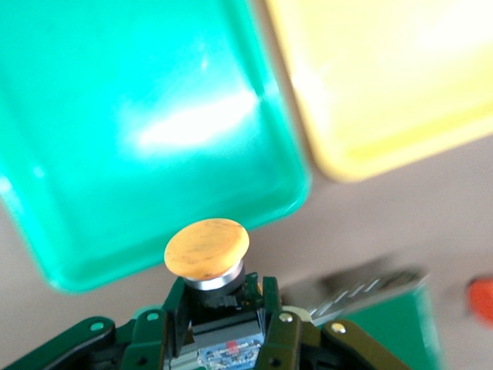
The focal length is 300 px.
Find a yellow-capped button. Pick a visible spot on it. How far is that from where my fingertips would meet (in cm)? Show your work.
Where the fingertips would meet: at (228, 294), depth ≈ 16.4 cm
Yellow-capped button: at (206, 248), depth ≈ 13.7 cm
Forward = object depth - fingertip depth = 13.7 - 16.4 = -2.7 cm
Right of the fingertips ≈ -0.8 cm
Down from the fingertips ≈ -3.1 cm
Total distance = √(forward² + right² + down²) = √((-2.7)² + (-0.8)² + (-3.1)²) = 4.2 cm
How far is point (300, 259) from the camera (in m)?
0.306
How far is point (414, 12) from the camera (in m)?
0.277
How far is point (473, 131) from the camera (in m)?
0.277
